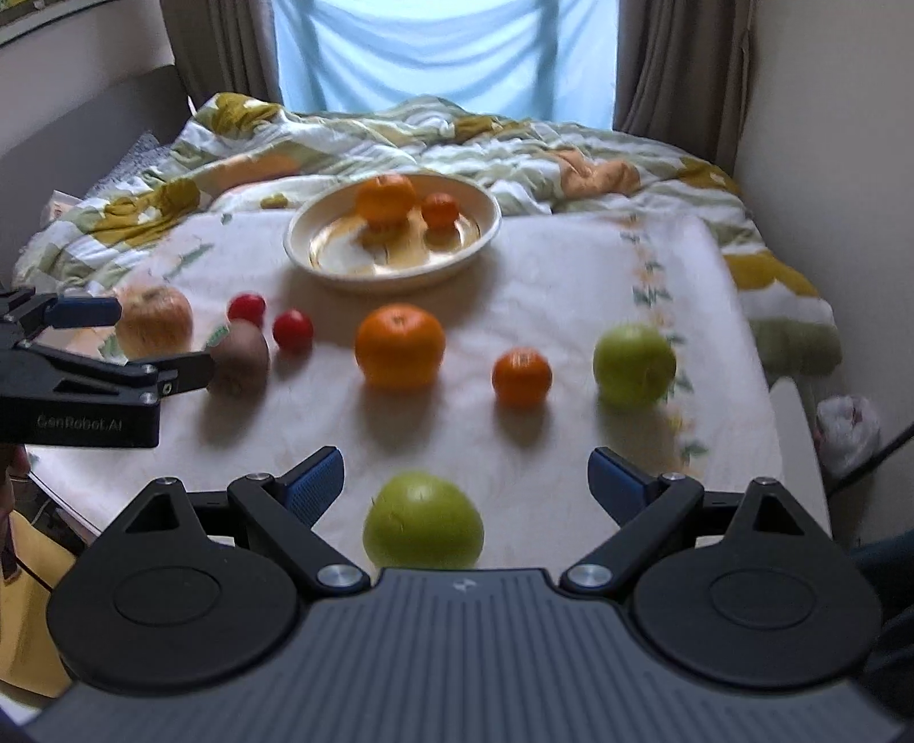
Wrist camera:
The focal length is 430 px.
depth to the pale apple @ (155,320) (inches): 10
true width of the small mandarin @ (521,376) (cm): 4
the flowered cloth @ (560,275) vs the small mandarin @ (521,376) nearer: small mandarin
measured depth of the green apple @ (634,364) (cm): 23
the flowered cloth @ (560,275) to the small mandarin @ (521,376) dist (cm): 14
